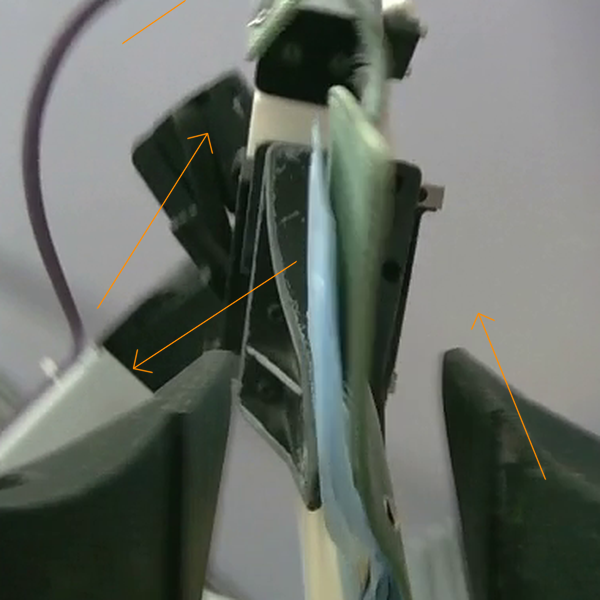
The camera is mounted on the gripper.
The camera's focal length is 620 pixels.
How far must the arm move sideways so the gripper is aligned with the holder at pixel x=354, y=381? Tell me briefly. 4 millimeters right or so.
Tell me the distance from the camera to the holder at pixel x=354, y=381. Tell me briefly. About 146 millimeters.
